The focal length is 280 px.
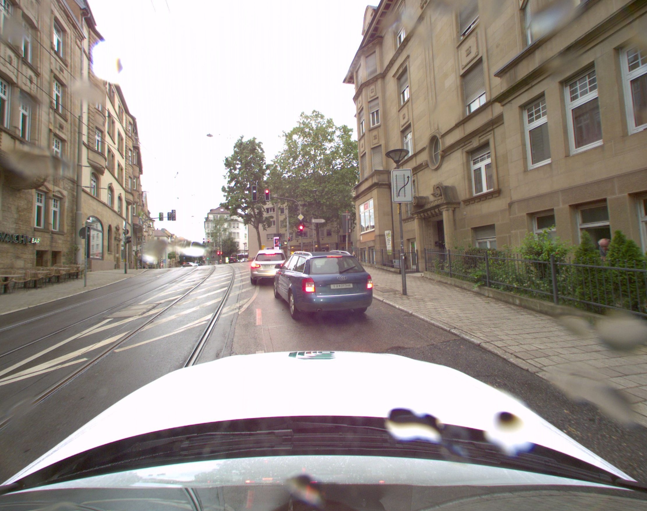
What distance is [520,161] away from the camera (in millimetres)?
8594

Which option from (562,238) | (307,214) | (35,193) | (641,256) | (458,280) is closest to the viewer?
(641,256)

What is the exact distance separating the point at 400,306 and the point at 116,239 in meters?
29.4

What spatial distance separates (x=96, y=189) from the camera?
2141 cm

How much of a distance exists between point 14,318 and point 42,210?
1141 centimetres

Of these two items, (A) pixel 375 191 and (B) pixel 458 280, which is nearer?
(B) pixel 458 280

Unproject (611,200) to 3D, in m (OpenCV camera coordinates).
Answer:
(6.29, -1.20, 6.51)

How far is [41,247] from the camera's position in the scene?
14.2 m

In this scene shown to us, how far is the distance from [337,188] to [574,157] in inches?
1390

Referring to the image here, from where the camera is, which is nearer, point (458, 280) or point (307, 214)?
point (458, 280)

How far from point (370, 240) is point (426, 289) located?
35.0ft

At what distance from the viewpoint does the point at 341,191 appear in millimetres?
42728

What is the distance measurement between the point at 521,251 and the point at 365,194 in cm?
1390

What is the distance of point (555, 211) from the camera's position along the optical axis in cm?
767

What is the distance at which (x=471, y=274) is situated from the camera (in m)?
8.81

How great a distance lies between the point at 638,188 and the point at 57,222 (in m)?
24.5

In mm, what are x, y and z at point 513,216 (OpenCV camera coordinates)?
(5715, -1185, 8854)

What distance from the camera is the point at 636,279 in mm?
4959

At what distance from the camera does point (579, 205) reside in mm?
7297

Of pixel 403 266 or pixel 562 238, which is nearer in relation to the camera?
pixel 562 238

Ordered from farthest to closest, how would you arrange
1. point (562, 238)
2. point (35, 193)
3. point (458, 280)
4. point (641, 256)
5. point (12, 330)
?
point (35, 193) → point (458, 280) → point (562, 238) → point (12, 330) → point (641, 256)

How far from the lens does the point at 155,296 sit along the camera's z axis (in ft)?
31.3

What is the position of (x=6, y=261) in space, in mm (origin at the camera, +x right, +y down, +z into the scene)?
(-14187, 282, 11806)
